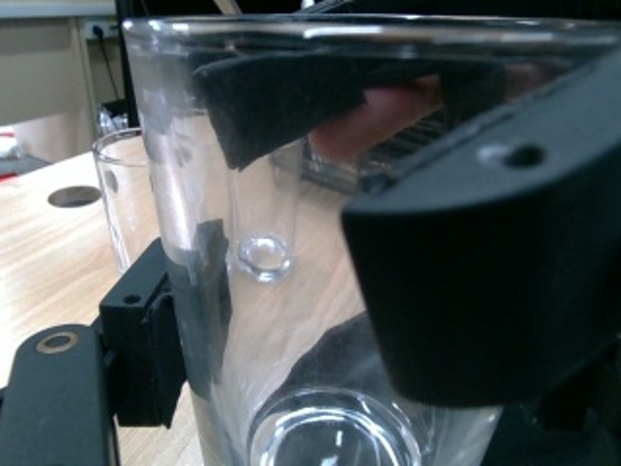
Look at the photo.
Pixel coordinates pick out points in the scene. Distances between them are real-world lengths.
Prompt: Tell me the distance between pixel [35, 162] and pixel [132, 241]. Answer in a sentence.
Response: My estimate is 2.17m.

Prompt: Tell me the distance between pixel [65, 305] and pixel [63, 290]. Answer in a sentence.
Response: My estimate is 0.02m.

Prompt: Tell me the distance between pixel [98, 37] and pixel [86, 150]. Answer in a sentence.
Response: My estimate is 0.49m.

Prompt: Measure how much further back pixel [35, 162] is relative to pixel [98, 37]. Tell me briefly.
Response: 0.34m, approximately.

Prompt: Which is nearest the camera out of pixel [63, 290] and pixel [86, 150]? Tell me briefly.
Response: Pixel [63, 290], by the look of it.

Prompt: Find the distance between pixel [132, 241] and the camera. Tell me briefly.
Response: About 0.26m from the camera.

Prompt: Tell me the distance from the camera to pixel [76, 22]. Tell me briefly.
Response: Roughly 1.57m.

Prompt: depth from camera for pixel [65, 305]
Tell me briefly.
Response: About 0.28m from the camera.

